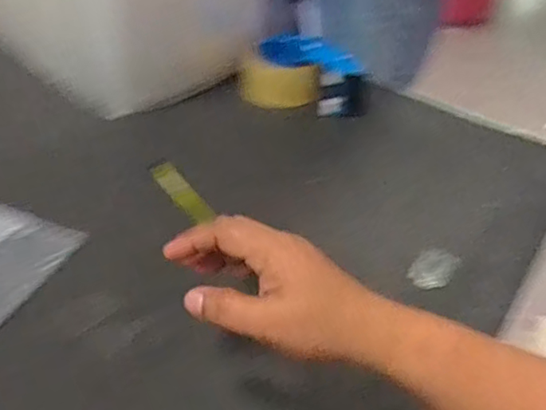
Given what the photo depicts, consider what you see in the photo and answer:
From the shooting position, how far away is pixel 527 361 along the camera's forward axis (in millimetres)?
290

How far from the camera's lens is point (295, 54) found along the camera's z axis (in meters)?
0.714

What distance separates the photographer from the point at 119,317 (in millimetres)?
432

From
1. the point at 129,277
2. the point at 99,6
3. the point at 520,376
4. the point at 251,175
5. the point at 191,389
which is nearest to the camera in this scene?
the point at 520,376

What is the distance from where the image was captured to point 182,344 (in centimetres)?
42.0

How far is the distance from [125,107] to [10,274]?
0.291 m

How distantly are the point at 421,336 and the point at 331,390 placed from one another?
0.382ft

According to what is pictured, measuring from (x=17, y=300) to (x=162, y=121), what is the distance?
12.50 inches

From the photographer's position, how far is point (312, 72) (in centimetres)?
69.4

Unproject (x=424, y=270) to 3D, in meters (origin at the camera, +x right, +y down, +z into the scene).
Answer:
(0.134, 0.058, 0.491)

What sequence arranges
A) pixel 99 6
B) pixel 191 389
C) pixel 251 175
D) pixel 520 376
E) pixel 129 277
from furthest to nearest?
1. pixel 251 175
2. pixel 99 6
3. pixel 129 277
4. pixel 191 389
5. pixel 520 376

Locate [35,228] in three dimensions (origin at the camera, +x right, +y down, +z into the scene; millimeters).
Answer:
(-208, 21, 488)

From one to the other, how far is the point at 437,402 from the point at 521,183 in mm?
407

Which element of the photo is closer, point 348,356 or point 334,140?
point 348,356

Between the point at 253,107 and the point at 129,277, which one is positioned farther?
the point at 253,107

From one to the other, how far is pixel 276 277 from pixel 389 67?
0.602m

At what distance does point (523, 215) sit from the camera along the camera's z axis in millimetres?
599

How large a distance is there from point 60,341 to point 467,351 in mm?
286

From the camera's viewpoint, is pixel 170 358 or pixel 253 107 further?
pixel 253 107

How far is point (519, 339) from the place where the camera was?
76.7 cm

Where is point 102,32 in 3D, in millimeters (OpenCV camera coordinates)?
(-200, -202, 653)

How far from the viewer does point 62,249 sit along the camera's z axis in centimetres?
46.9

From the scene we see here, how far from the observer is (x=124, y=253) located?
0.471 m
